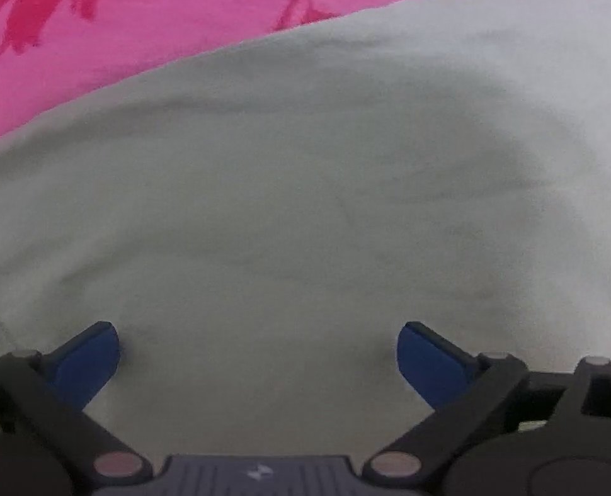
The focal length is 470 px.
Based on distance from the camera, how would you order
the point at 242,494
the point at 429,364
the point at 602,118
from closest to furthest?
the point at 242,494
the point at 429,364
the point at 602,118

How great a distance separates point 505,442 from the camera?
6.6cm

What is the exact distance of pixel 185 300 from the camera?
0.153m

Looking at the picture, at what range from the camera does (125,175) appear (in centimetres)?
16.4

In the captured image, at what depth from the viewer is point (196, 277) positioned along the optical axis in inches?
6.12

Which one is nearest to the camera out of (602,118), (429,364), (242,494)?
(242,494)

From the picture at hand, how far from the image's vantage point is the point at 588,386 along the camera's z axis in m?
0.080

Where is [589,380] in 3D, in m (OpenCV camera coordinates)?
(0.059, 0.028, 0.082)

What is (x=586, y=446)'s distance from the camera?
0.201 feet

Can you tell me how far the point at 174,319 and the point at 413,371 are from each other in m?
0.078

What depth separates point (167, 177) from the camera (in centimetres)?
16.5

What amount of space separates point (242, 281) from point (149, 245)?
0.115ft

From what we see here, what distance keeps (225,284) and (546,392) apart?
4.14 inches

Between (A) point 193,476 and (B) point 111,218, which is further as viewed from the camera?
(B) point 111,218

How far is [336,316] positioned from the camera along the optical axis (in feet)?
0.508

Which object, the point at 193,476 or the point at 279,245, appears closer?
the point at 193,476

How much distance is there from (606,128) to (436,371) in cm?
15.7

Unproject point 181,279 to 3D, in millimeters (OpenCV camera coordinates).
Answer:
(-42, 11, 155)

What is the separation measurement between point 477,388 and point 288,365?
0.075 meters

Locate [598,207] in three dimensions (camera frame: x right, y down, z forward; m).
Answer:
(0.127, -0.015, 0.175)

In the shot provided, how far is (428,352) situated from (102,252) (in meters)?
0.112

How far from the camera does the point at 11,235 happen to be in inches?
6.05
